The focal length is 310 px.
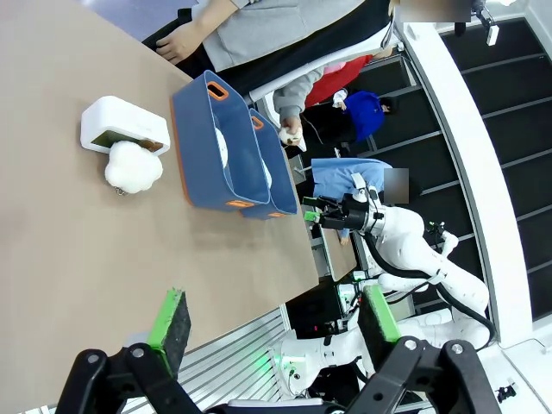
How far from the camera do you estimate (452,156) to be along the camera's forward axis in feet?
9.45

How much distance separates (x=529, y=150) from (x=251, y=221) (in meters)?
3.27

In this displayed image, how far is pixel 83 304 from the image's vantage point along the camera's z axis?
30.6cm

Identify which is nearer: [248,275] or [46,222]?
[46,222]

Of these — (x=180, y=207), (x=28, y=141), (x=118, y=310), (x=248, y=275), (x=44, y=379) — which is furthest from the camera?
(x=248, y=275)

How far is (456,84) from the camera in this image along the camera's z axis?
108.86 inches

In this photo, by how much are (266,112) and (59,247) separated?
1184mm

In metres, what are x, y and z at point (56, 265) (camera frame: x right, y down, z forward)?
(-0.247, 0.060, 0.288)

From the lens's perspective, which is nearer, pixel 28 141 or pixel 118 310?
pixel 28 141

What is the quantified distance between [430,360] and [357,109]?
306.6 cm

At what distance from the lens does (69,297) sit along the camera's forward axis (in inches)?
11.47

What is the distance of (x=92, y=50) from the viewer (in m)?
0.41

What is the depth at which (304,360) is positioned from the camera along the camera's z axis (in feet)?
3.15

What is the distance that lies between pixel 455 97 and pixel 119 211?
3395 mm

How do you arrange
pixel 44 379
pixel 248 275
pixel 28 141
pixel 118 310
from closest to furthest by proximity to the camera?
pixel 44 379 → pixel 28 141 → pixel 118 310 → pixel 248 275

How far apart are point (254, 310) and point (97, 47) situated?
2.024 feet

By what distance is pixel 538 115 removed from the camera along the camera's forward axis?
2.41 meters

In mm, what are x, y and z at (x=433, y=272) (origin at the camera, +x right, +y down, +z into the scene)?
(403, 155, 721)

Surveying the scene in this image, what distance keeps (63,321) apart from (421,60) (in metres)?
3.66

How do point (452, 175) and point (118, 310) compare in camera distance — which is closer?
point (118, 310)

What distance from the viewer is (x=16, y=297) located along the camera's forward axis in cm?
22.9

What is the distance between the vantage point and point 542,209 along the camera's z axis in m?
2.41

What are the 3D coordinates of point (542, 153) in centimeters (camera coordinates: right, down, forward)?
(283.5, -61.2, 240.3)
